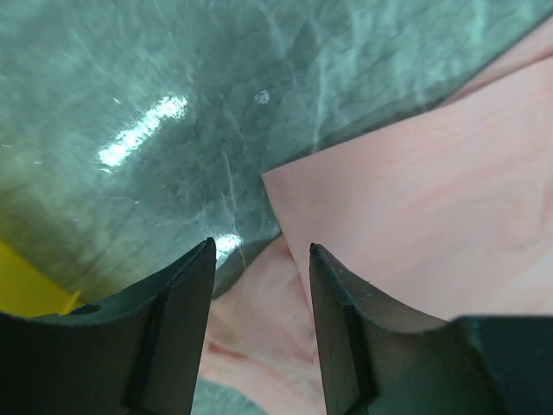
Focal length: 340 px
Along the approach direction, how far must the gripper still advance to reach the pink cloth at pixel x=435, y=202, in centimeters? Approx. 5.4cm.
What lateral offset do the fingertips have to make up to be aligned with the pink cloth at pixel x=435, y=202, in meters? 0.103m right.
